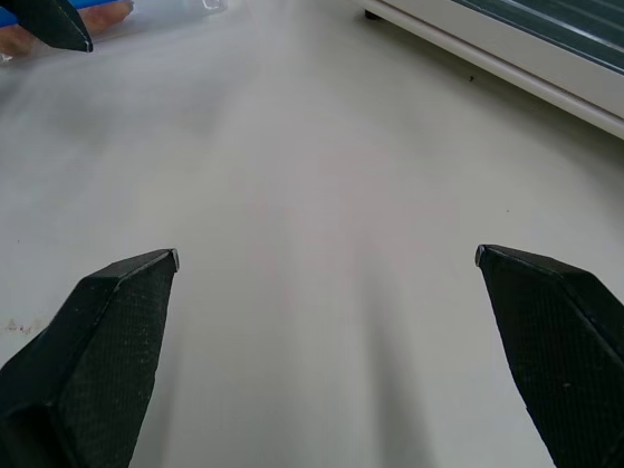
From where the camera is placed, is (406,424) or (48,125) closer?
(406,424)

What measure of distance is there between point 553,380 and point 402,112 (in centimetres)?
20.6

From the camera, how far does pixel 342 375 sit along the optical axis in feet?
0.511

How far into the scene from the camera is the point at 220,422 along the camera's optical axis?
14.6 centimetres

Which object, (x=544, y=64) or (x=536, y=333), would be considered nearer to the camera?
(x=536, y=333)

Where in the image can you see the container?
(106,6)

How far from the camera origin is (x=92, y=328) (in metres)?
0.064

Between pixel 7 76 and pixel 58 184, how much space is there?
0.144m

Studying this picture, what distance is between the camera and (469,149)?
0.231 m

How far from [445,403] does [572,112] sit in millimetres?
154

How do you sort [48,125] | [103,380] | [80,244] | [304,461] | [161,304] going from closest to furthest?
[103,380]
[161,304]
[304,461]
[80,244]
[48,125]

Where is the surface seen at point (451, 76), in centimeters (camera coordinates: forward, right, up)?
(27.6, 8.7, 9.9)

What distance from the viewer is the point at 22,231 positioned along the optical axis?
213 mm

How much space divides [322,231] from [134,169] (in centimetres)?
11.3

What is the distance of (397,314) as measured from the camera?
0.170m

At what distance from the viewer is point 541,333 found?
78 mm

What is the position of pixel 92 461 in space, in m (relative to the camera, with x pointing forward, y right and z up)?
(0.062, -0.031, -0.032)

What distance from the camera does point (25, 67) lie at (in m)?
0.321
